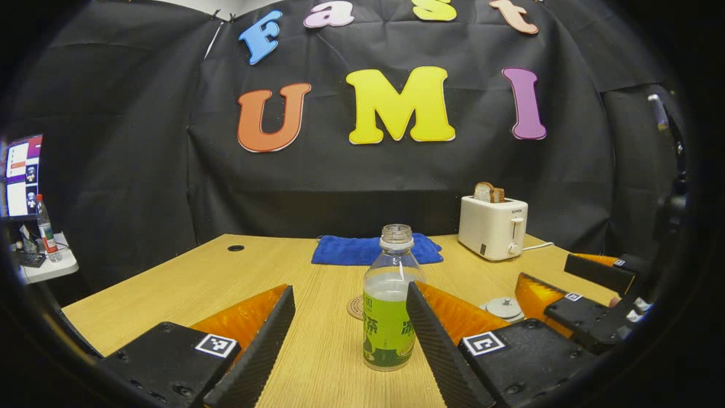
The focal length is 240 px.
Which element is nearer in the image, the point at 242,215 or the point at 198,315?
the point at 198,315

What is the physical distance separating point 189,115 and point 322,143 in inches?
23.30

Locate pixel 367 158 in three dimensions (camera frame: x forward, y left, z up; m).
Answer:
(0.675, -0.015, 0.153)

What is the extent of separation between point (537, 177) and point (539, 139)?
14.9 cm

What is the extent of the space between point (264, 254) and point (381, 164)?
1.458 feet

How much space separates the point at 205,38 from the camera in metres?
0.614

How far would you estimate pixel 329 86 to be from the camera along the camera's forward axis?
2.166 feet

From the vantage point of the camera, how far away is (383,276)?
181mm

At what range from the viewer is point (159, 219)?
0.561m

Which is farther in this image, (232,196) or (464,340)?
(232,196)

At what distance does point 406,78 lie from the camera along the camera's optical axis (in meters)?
0.636

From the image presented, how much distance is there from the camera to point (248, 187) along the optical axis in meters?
0.700

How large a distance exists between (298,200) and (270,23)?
0.927 m

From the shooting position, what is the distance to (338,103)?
2.180 ft

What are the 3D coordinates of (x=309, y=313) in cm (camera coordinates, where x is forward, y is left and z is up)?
(32.5, 8.1, -20.2)

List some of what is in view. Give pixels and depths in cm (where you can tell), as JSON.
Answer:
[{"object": "wooden table", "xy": [212, 282], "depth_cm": 37.8}, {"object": "screen", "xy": [22, 177]}, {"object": "teapot", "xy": [501, 308]}, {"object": "uncapped water bottle", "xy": [387, 311]}, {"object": "round coaster", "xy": [357, 306], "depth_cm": 34.9}]

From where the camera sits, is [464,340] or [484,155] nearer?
[464,340]

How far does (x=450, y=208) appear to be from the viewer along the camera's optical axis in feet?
2.259
